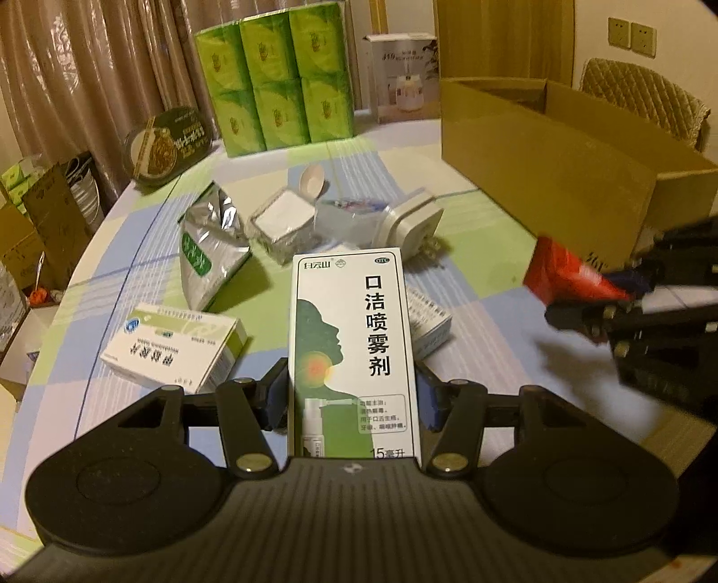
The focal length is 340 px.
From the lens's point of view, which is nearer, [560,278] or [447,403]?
[447,403]

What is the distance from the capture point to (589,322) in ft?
0.457

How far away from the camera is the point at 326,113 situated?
0.541 m

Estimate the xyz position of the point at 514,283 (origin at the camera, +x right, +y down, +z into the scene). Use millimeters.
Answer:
(143, -3, 277)

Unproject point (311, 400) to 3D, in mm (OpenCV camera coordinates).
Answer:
(-18, 47, 132)

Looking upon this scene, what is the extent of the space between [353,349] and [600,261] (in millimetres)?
234

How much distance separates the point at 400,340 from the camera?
14.1 centimetres

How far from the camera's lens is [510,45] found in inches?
25.89

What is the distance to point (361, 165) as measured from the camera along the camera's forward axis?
483 millimetres

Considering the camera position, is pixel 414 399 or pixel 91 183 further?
pixel 91 183

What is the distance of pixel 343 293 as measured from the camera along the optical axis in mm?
154

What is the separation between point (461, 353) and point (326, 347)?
12.8 cm

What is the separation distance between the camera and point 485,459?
169 mm

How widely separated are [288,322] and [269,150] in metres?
0.432

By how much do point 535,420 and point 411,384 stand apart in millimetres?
65

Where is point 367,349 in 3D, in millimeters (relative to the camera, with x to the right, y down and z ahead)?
(5, 26, 141)

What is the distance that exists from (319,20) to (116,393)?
57.8 cm

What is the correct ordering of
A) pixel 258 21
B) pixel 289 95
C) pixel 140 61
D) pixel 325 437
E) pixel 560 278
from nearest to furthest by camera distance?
pixel 325 437 < pixel 560 278 < pixel 258 21 < pixel 289 95 < pixel 140 61

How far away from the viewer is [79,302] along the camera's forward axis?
323mm

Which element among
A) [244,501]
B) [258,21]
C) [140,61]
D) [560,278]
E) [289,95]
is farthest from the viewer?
[140,61]

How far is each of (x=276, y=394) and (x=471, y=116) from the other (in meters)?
0.382

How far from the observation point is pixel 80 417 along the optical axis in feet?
0.676

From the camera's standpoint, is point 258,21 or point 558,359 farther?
point 258,21
